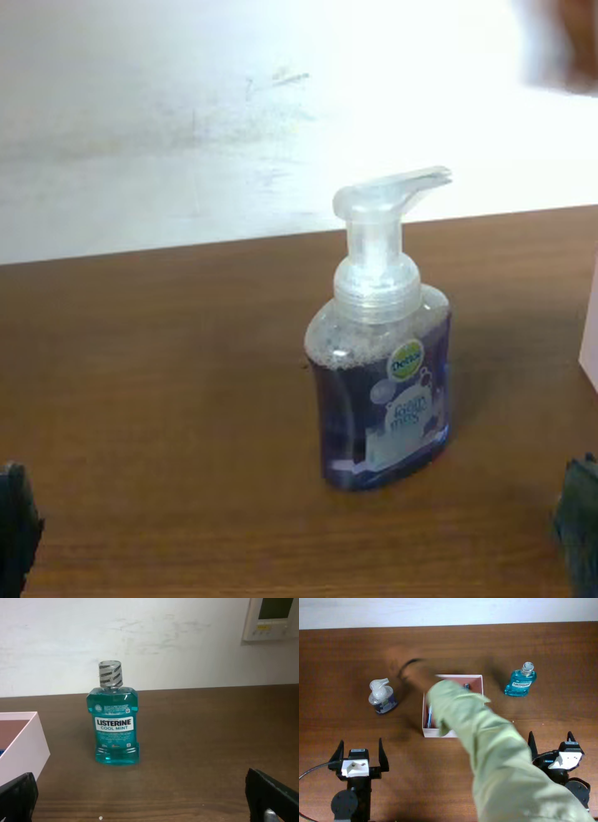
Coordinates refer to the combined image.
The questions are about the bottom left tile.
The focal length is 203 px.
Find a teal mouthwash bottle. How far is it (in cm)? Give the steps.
Pixel: (115, 719)
Endpoints: (111, 660), (114, 764)
Apparent span = sqrt((114 - 111)^2 + (764 - 660)^2) = 104 px
Physical span: about 17.4 cm
Depth = focal length * physical span / apparent span = 203 * 17.4 / 104 = 34.0 cm
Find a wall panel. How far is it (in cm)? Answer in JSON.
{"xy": [284, 616], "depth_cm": 53.3}
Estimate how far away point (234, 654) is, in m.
0.595
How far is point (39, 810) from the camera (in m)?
0.277
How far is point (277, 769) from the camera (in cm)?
32.9
